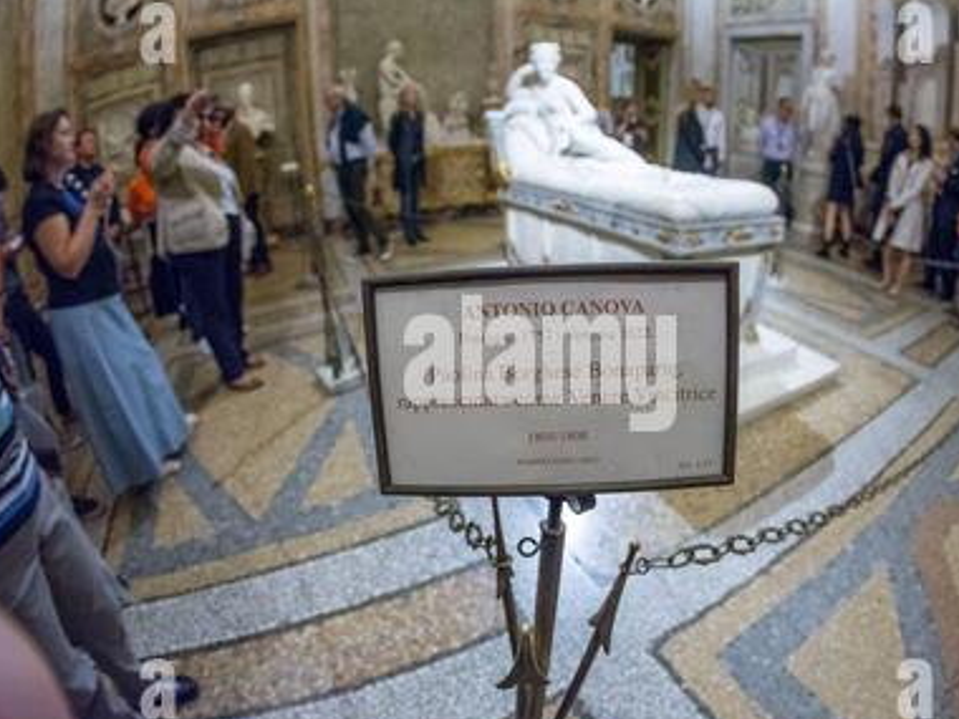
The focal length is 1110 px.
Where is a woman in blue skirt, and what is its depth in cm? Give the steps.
Pixel: (99, 319)
Endpoints: (39, 117), (145, 485)
Apparent size = √((145 − 39)² + (485 − 117)²) = 383 px
Physical size ≈ 158.0 cm
Distance from the camera = focal length × physical size ÷ apparent size = 1110 × 158.0 ÷ 383 = 457.9 cm
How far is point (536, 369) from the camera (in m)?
3.804
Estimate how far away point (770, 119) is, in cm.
509.7
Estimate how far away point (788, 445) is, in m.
5.717
